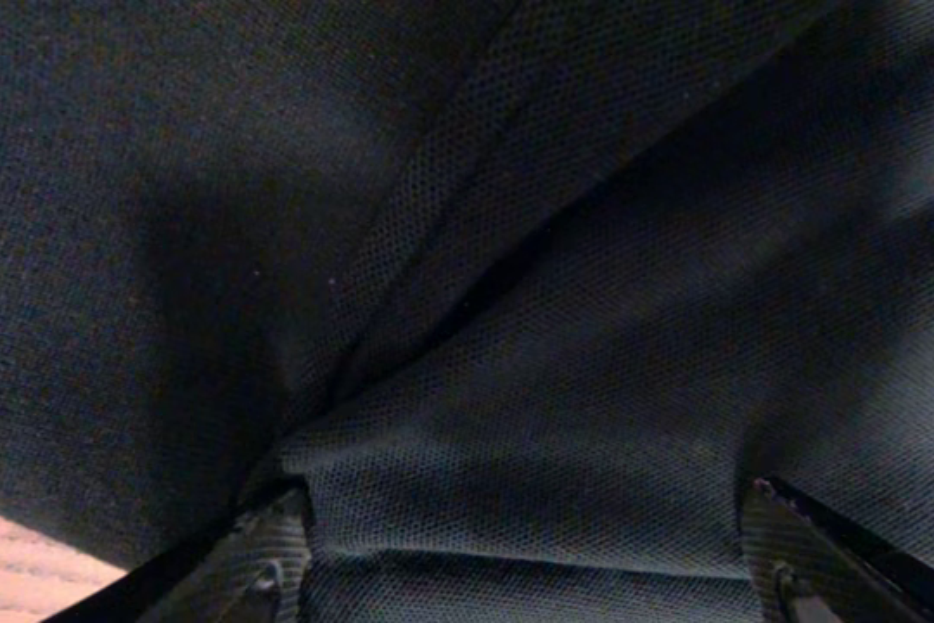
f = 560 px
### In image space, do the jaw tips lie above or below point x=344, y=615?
above

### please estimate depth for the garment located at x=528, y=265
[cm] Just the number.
9.4

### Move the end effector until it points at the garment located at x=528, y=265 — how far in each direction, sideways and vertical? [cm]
0.1 to the right / 3.8 up

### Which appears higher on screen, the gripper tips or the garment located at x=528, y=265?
the garment located at x=528, y=265

